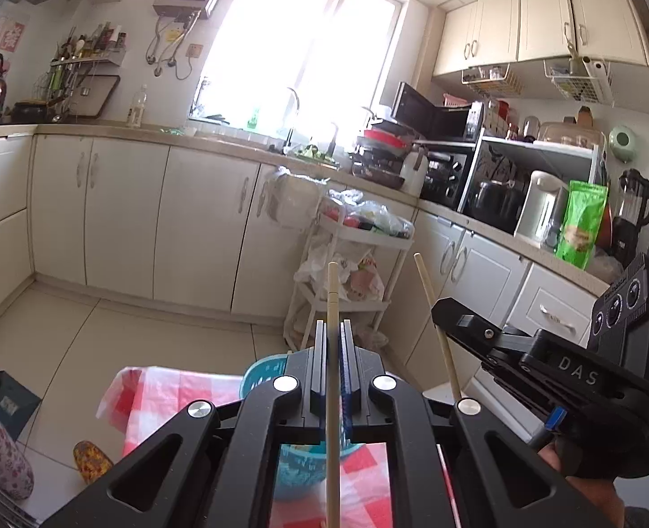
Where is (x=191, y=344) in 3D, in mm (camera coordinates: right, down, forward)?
(-556, 339, 1030)

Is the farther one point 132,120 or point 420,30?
point 420,30

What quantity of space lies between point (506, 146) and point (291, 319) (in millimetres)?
1303

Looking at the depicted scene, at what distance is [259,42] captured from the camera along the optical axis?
4.359 feet

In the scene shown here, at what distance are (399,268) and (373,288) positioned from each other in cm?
14.3

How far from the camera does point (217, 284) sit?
1.13m

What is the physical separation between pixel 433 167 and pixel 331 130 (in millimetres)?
698

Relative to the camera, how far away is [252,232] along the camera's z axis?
1096 mm

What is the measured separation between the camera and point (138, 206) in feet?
2.95

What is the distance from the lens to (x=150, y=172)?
0.87 meters

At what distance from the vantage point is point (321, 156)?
3.913ft

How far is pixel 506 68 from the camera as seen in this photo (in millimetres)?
946

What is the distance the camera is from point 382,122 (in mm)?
1410

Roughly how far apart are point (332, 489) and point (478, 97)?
6.713 ft

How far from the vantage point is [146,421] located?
0.28 m

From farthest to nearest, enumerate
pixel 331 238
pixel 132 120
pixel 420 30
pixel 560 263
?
pixel 420 30, pixel 132 120, pixel 331 238, pixel 560 263

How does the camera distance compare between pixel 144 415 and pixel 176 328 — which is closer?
pixel 144 415

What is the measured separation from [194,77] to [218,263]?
1154 millimetres

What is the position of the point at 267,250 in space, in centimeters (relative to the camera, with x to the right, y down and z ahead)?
(-24.0, -5.6, 114.4)

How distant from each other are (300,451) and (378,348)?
110.9cm

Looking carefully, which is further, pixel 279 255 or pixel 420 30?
pixel 420 30

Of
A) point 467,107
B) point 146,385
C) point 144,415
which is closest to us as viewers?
point 144,415

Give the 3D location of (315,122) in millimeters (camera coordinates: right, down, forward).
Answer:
(-59, -917, 1622)
